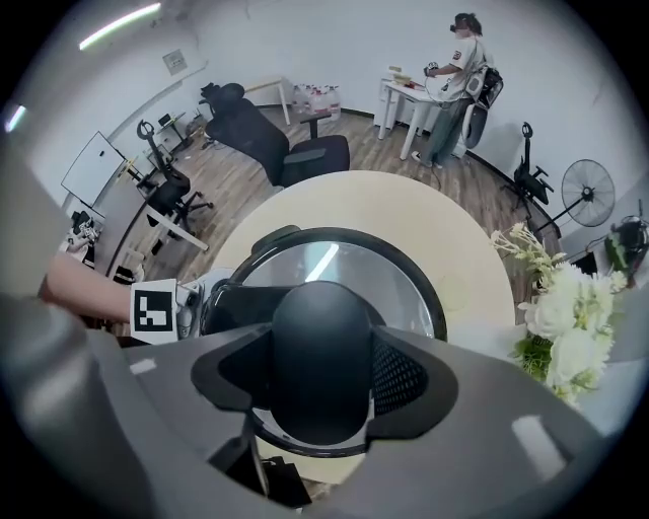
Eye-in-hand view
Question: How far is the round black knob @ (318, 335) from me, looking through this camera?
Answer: 0.094 m

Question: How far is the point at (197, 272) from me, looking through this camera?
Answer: 1.270 m

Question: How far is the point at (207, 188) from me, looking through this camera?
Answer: 1.698 m

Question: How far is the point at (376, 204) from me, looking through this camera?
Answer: 0.469 m

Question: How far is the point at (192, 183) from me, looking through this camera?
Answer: 1.792 m

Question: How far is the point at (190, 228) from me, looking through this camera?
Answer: 1.429 m

